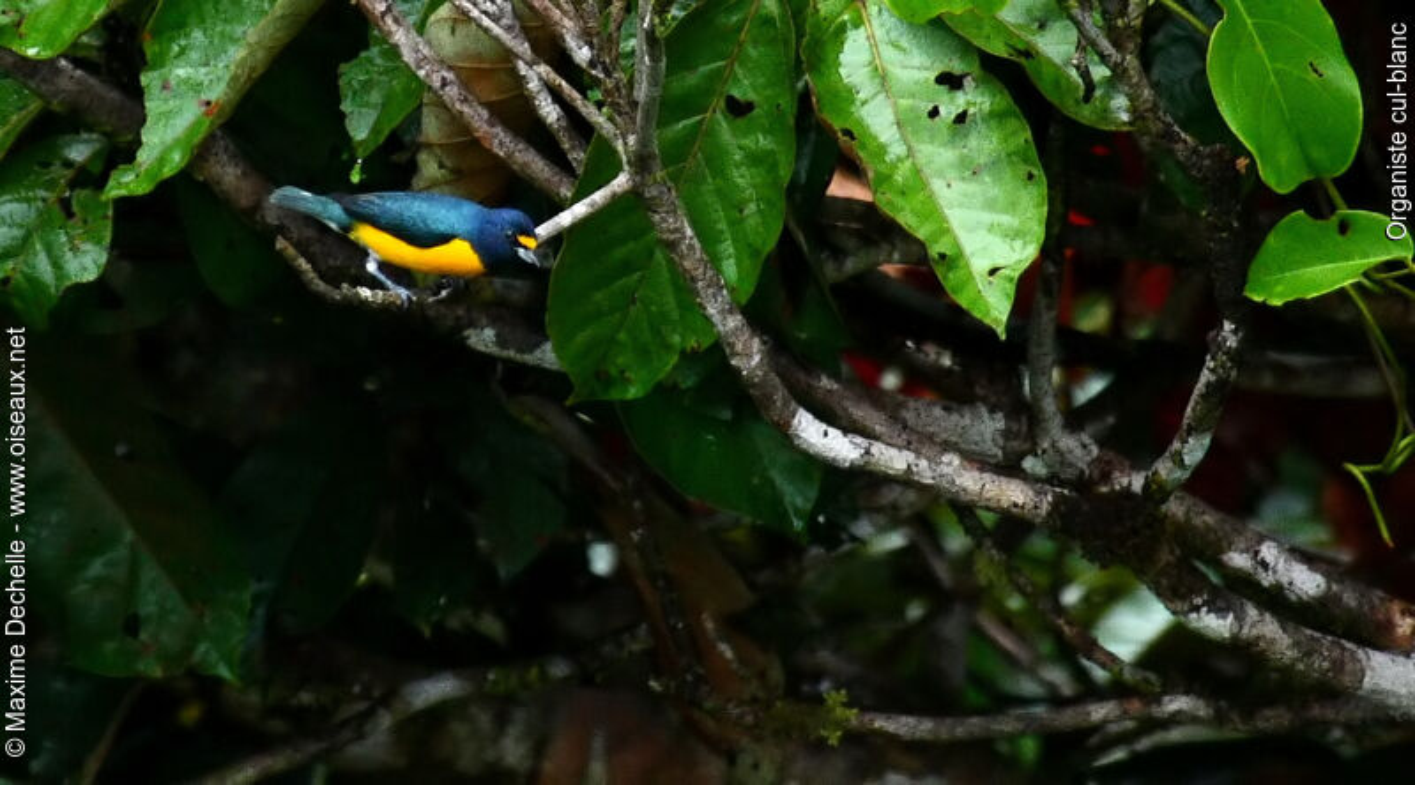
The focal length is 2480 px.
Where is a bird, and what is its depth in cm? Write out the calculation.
Location: (423, 232)
Edge pixels: (271, 200), (533, 250)
Size in pixels = √((533 - 271)² + (250 - 200)²) = 267 px
True size ≈ 9.4 cm
Distance = focal length · true size / size in pixels = 2480 · 9.4 / 267 = 87.3 cm
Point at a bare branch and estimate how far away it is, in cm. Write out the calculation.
Location: (1113, 716)
Edge pixels: (848, 727), (1378, 711)
Size in pixels = √((1378 - 848)² + (727 - 711)²) = 530 px
True size ≈ 23.1 cm
Distance = focal length · true size / size in pixels = 2480 · 23.1 / 530 = 108.1 cm
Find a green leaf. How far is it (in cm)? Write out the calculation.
Location: (121, 533)
Edge pixels: (43, 345), (181, 670)
Size in pixels = √((181 - 43)² + (670 - 345)²) = 353 px
True size ≈ 15.3 cm
Distance = focal length · true size / size in pixels = 2480 · 15.3 / 353 = 107.5 cm
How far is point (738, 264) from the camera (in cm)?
89.5
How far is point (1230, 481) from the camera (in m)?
1.377
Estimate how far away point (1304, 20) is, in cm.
82.2
